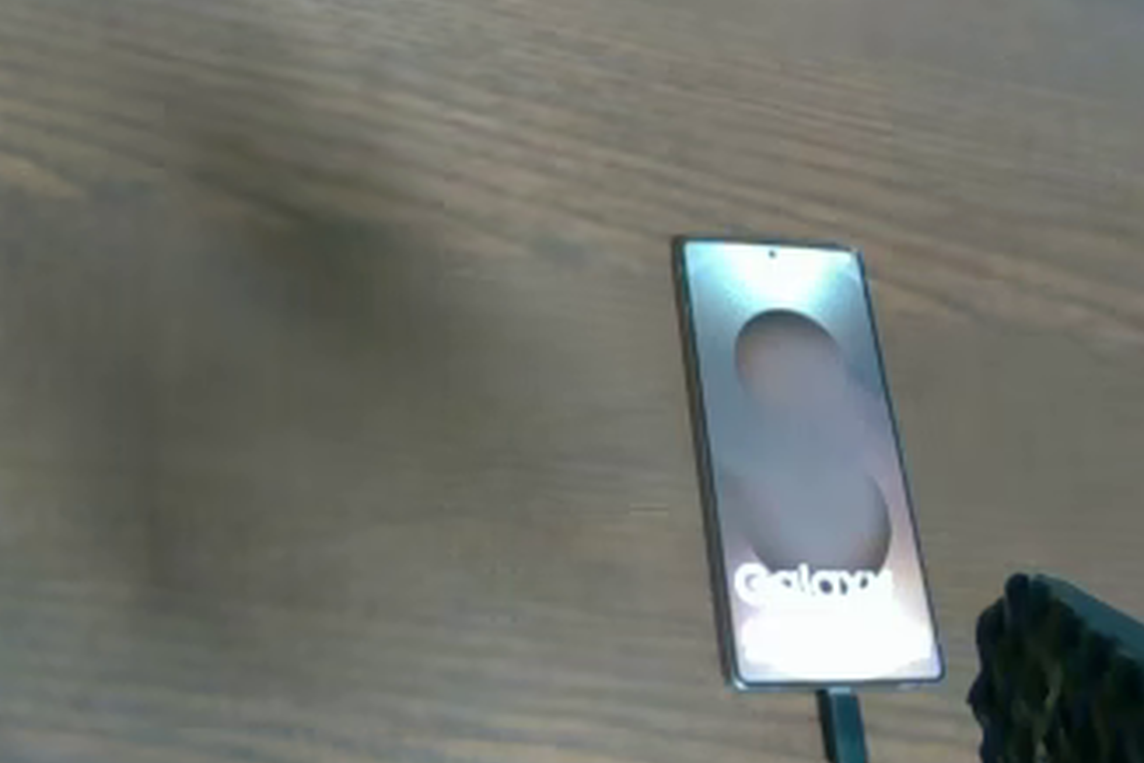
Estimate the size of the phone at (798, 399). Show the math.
Real span ≈ 16.0 cm
Opposite edges: (778, 244), (835, 685)
Apparent span = √((835 − 778)² + (685 − 244)²) = 445 px
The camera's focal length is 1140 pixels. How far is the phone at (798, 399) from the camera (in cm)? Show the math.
Depth = focal length × real span ÷ apparent span = 1140 × 16.0 ÷ 445 = 41.0 cm
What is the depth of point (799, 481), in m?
0.401
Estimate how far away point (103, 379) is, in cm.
36.5
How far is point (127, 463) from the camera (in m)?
0.355
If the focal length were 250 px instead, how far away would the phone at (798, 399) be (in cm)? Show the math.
Depth = focal length × real span ÷ apparent span = 250 × 16.0 ÷ 445 = 9.0 cm
